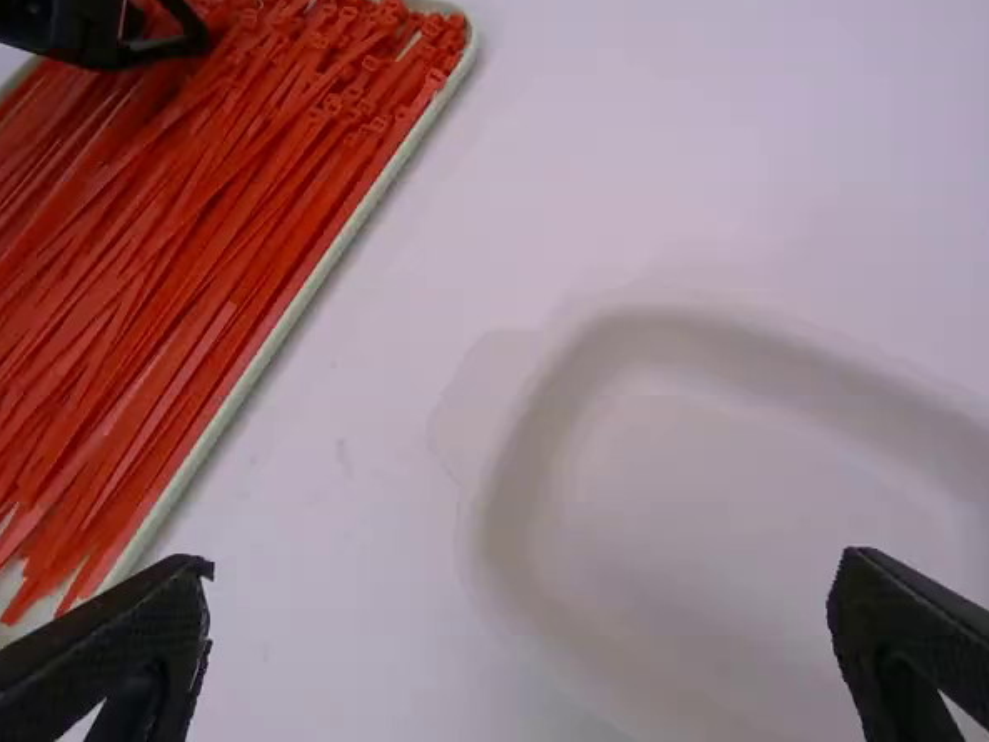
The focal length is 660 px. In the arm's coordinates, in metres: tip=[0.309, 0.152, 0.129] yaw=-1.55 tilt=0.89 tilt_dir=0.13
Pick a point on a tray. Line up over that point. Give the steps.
Tray: at (4, 587)
Spot straight below the gripper: (585, 624)
Offset right in the image ≈ -0.242 m
Offset up in the image ≈ 0.015 m
Image right, in the arm's axes = (cos(yaw), sin(yaw)) = (cos(-1.55), sin(-1.55)) = (0.021, -1.000)
Image up, in the arm's axes = (-sin(yaw), cos(yaw)) = (1.000, 0.021)
Move = offset right × image right + offset up × image up = -0.242 × (0.021, -1.000) + 0.015 × (1.000, 0.021) = (0.010, 0.242) m
New position = tip + move = (0.309, 0.152) + (0.010, 0.242) = (0.319, 0.394) m
Length of the move = √(0.010² + 0.242²) = 0.242 m
Already lined up (within 0.02 m)? 0.242 ≥ 0.02, so no
